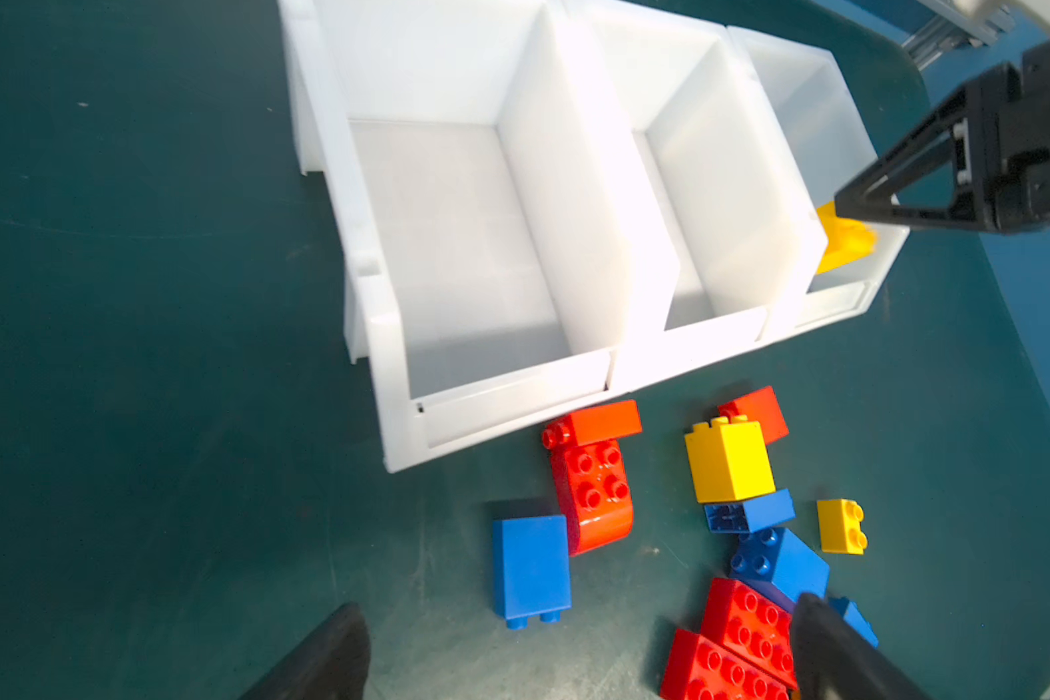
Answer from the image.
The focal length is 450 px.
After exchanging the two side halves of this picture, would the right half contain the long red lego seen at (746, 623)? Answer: no
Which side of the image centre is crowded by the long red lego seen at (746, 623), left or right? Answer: right
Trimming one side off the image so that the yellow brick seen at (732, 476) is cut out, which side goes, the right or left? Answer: right
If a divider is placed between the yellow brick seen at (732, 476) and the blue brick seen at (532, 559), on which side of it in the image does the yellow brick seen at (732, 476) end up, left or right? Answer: right
